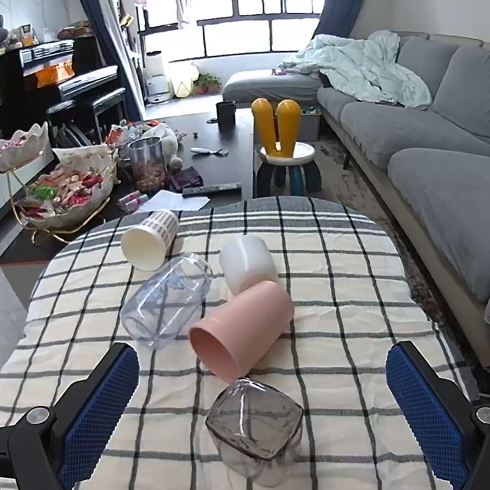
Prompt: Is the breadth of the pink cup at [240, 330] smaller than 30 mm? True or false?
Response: false

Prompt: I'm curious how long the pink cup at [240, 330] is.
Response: That's around 119 mm.

